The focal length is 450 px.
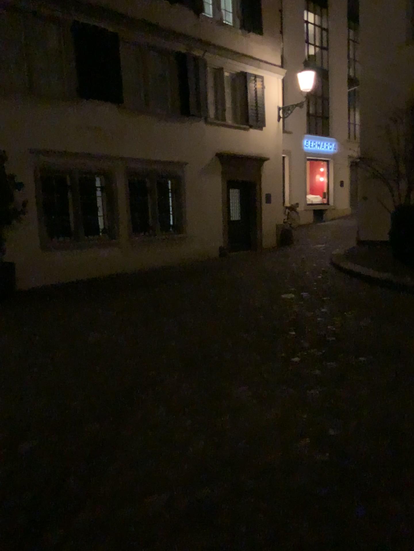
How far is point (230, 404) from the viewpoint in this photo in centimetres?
303

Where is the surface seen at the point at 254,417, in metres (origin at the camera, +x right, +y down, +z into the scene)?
(0.30, 0.93, 2.83)

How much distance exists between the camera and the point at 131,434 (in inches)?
107

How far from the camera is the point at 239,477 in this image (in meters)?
2.23

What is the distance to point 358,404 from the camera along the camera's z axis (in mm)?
2908

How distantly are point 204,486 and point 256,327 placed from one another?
8.86 ft

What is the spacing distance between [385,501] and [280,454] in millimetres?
581

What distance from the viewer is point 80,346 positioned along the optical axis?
14.9 ft

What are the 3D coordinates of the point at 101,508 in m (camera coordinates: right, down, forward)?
(-0.48, 1.10, 2.09)

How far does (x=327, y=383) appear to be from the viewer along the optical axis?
10.7 feet

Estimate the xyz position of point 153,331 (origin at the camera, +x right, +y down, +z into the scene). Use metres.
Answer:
(-0.57, 0.67, 4.89)

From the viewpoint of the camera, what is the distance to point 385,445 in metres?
2.42

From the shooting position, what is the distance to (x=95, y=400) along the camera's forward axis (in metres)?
3.24

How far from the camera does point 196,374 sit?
3586 mm
